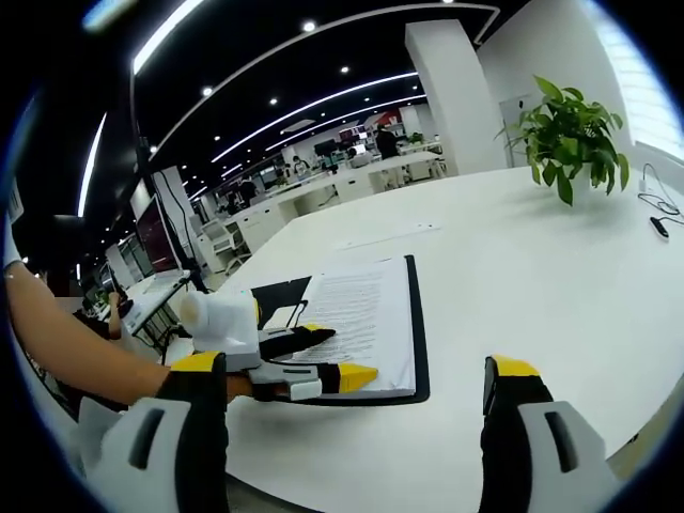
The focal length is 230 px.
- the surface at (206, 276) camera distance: 3463 millimeters
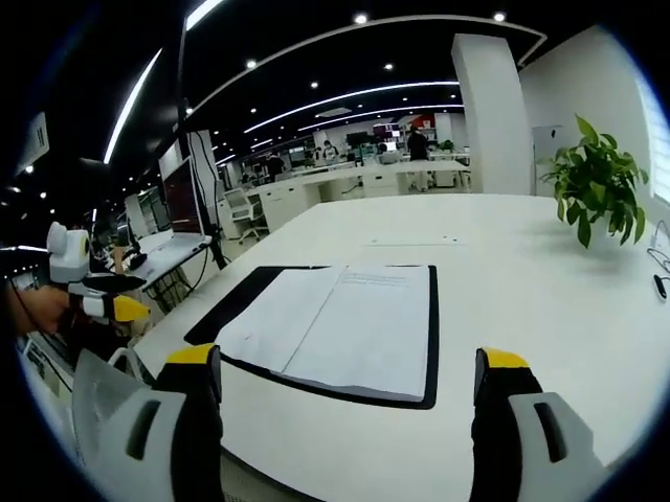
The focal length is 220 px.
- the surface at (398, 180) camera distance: 2316 millimeters
